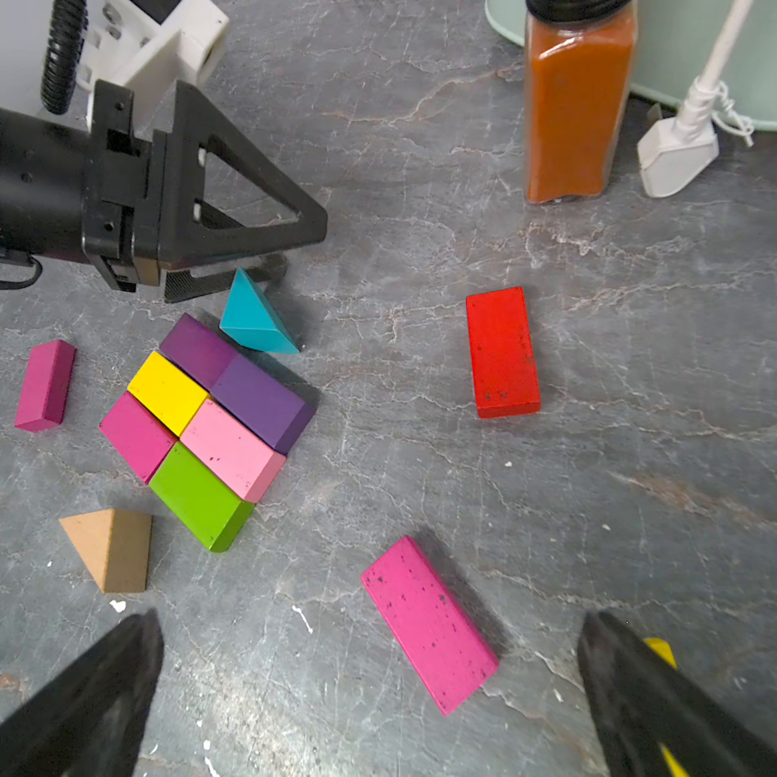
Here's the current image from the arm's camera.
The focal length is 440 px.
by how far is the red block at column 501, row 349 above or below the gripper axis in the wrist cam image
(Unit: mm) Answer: Up 7 millimetres.
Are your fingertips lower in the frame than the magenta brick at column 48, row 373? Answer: Yes.
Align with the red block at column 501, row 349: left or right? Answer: Right.
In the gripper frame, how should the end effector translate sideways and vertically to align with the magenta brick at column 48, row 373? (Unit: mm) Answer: Left 236 millimetres, then down 45 millimetres.
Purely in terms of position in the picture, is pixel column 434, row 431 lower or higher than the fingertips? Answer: Higher.
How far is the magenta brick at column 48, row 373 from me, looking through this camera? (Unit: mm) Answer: Roughly 316 millimetres.
